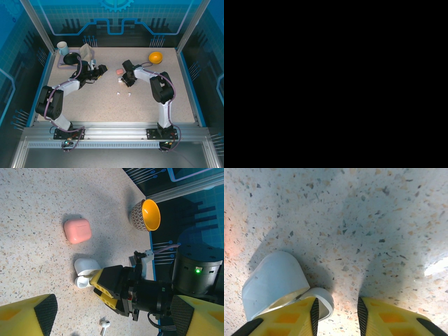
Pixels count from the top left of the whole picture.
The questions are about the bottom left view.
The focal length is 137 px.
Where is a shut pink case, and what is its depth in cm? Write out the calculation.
Position in the image: (77, 230)
Edge pixels: (75, 219), (80, 242)
Apparent size = sqrt((80 - 75)^2 + (242 - 219)^2) = 24 px
Real size ≈ 4.3 cm
Distance = focal length * real size / apparent size = 137 * 4.3 / 24 = 24.5 cm
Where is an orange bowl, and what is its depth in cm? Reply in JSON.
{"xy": [147, 215], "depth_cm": 52.6}
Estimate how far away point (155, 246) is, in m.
0.76
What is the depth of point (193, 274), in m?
0.18
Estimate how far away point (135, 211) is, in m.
0.47
